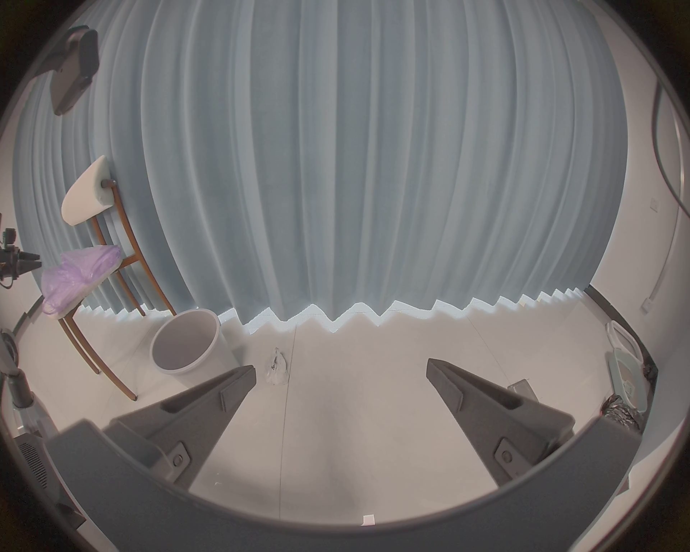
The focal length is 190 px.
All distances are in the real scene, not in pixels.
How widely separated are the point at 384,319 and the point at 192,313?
729mm

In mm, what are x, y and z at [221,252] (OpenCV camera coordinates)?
(-406, -80, 539)

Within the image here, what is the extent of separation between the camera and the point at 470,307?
0.85 meters

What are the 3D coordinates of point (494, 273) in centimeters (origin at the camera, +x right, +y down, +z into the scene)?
(63.9, -1.3, 66.7)

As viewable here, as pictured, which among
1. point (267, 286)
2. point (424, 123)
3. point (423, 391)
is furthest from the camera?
point (267, 286)

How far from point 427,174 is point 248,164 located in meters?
0.50

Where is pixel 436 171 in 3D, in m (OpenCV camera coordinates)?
(0.264, -0.305, 0.465)

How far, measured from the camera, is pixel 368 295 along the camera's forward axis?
2.472 feet

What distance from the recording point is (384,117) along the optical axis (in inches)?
15.21

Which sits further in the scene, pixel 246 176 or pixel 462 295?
pixel 462 295

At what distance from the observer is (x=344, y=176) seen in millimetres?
472

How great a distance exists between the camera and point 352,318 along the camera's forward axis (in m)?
0.80

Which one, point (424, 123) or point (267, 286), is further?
point (267, 286)

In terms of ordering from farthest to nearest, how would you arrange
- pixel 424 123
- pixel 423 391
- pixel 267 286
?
1. pixel 267 286
2. pixel 423 391
3. pixel 424 123

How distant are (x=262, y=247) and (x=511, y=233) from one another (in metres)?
0.90

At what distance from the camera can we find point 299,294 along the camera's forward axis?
0.72 m

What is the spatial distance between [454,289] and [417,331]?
0.814 ft

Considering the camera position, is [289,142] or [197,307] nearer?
[289,142]

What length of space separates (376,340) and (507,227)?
2.204 feet

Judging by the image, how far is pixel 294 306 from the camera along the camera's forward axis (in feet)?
2.39

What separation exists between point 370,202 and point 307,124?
0.28m

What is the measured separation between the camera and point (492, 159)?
1.373 feet

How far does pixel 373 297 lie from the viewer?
75.3 cm
